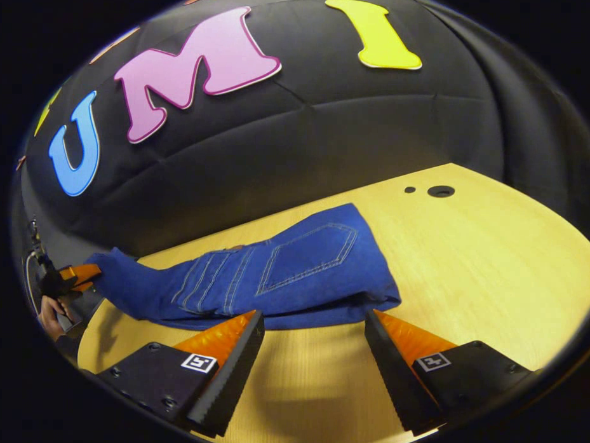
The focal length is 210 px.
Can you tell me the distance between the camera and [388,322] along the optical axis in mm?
112

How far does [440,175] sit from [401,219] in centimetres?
20.7

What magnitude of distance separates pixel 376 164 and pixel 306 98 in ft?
0.728

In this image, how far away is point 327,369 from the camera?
0.129m

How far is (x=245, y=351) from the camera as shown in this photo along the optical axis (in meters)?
0.092

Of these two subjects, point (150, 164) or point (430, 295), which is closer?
point (430, 295)

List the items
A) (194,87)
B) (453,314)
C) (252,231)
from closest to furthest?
(453,314) < (194,87) < (252,231)

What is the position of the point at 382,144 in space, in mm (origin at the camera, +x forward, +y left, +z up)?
(384, -186, 191)

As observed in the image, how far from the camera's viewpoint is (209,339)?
9.6 centimetres

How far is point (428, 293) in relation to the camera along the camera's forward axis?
160 millimetres

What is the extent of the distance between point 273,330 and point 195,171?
1.258 ft

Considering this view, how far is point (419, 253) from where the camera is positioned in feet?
0.704

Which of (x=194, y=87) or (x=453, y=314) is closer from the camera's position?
(x=453, y=314)

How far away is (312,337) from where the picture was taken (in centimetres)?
16.8

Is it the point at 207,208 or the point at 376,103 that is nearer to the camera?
the point at 376,103

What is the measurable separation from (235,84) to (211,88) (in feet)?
0.155

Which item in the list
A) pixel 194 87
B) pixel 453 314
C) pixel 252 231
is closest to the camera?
pixel 453 314

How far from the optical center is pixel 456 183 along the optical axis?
31.1 centimetres

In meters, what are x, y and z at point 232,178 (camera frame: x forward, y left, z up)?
(0.420, 0.137, 0.105)

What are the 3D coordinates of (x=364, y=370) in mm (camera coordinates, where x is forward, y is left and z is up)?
(115, -53, -137)

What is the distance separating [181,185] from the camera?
0.415 meters

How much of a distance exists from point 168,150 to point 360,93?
16.50 inches

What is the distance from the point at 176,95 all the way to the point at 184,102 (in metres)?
0.029
